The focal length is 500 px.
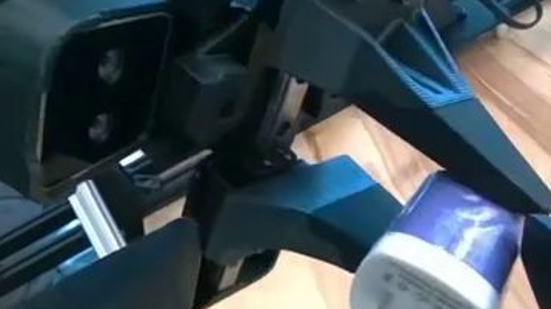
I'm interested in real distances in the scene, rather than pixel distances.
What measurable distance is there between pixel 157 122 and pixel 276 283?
284 mm

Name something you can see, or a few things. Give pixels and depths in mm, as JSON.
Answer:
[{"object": "blue plug adapter", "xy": [437, 263], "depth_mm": 99}]

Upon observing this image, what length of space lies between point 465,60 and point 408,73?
1.264 ft

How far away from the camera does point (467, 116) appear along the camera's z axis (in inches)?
4.75

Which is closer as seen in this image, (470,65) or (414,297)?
(414,297)

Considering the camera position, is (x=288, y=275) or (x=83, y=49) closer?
(x=83, y=49)

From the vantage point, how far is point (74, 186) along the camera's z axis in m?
0.13

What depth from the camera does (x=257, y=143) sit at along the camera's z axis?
16.2 cm

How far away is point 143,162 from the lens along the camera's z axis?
0.53 metres

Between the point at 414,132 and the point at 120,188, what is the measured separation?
41.4 centimetres

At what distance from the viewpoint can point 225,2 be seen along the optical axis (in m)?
0.14

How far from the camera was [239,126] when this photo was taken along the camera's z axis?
15.4cm

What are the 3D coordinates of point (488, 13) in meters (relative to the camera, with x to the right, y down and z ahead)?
(0.212, -0.141, 0.476)

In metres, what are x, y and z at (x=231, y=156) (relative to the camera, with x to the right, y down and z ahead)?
(-0.013, 0.000, 0.161)

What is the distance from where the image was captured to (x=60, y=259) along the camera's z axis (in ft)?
1.73

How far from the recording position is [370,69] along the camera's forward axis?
0.403ft

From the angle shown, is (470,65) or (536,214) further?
(470,65)

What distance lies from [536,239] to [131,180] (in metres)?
0.45
